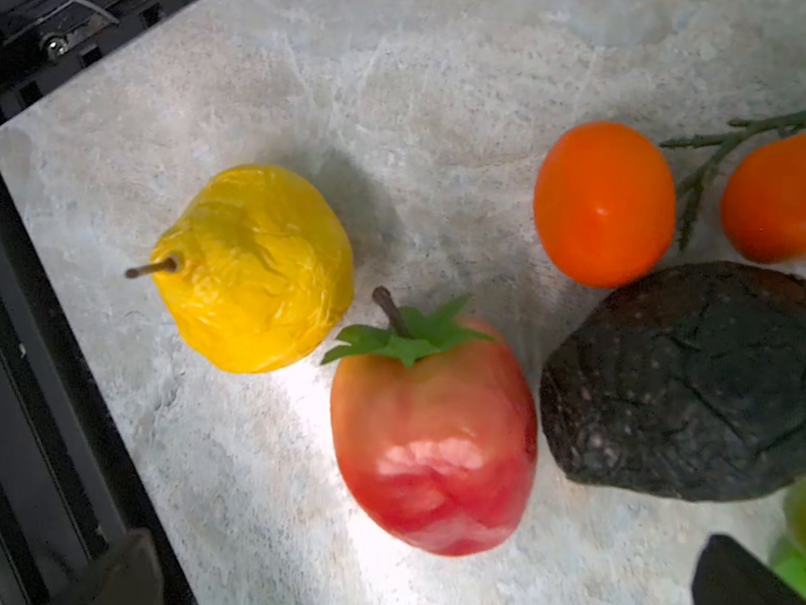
**After swapping the dented yellow fruit located at [254, 287] with the dark avocado, is the dented yellow fruit located at [254, 287] on the left or right side of the dark avocado, as seen by the camera?**
right

**If air were blown at the dented yellow fruit located at [254, 287] from the photo's middle outward, which way would the dented yellow fruit located at [254, 287] be pushed, right or left?**
left

**Which way should I slide the crop box to centre the dark avocado, right or left?**
right

